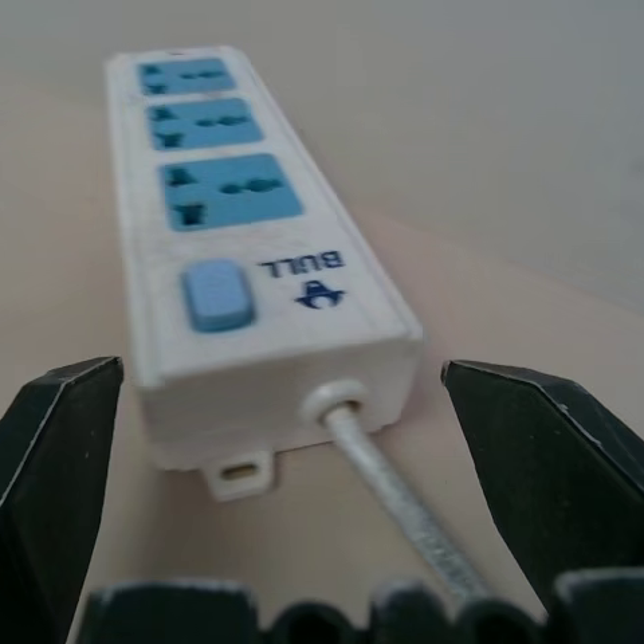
Would the pale blue switch fit inside a box that only just holds the power strip?
Answer:
yes
Is this statement false or true: the power strip is smaller than the pale blue switch in real life?
Answer:
false
To centre the pale blue switch in the next shot, should the wrist yaw left or right?
Answer:
left
Is the pale blue switch closer to the image's right edge than to its left edge?
Answer:
no
